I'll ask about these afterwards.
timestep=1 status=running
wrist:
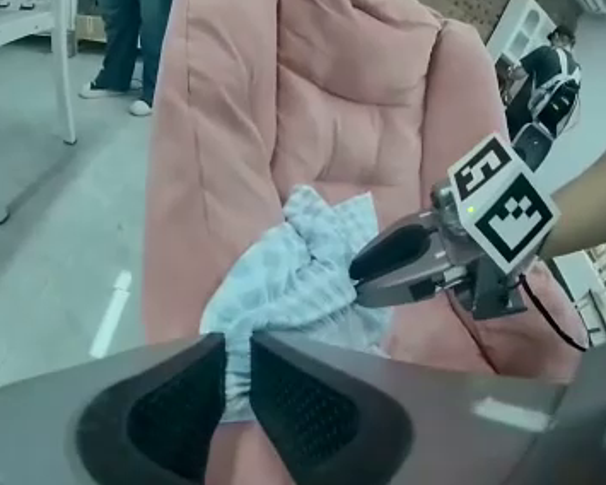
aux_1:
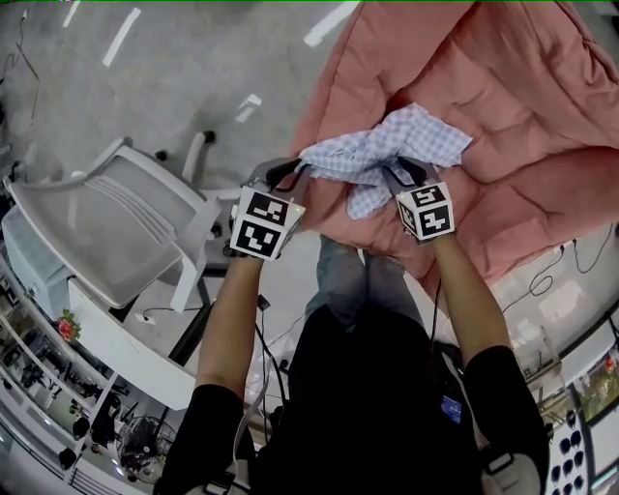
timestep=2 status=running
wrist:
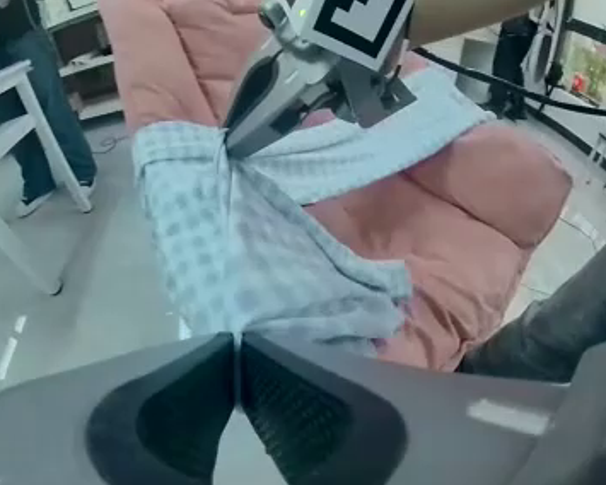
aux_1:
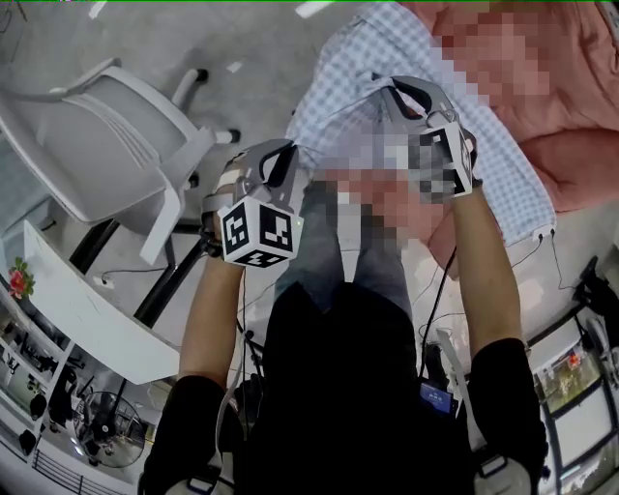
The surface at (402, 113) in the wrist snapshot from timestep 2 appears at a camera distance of 49.4 centimeters.
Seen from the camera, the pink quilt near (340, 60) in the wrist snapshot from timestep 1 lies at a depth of 34.4 centimeters.
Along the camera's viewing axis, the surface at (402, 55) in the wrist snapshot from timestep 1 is 38.7 centimeters out.
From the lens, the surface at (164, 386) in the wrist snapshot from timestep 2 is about 6.3 centimeters away.
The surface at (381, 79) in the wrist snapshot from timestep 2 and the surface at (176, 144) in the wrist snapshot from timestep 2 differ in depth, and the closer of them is the surface at (381, 79) in the wrist snapshot from timestep 2.
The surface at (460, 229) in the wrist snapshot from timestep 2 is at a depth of 48.0 centimeters.
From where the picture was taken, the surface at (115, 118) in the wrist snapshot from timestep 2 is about 178.9 centimeters away.
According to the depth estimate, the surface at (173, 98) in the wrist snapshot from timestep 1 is 14.3 centimeters from the camera.
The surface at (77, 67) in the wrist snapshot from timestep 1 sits 110.7 centimeters from the camera.
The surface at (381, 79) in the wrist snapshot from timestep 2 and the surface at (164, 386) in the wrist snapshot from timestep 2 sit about 21.8 centimeters from each other.
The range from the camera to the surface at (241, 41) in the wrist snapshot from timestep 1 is 17.8 centimeters.
